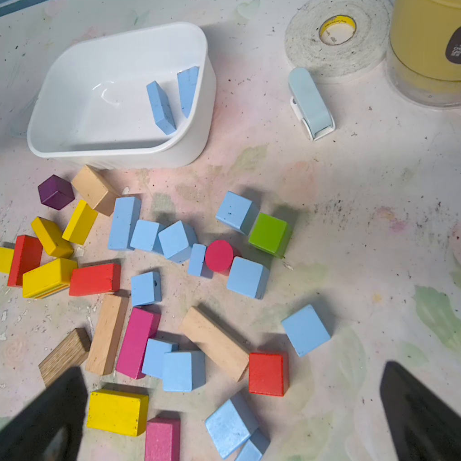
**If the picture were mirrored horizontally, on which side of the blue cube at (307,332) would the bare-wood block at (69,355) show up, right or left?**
right

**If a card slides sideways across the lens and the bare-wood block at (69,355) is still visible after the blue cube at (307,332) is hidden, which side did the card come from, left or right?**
right

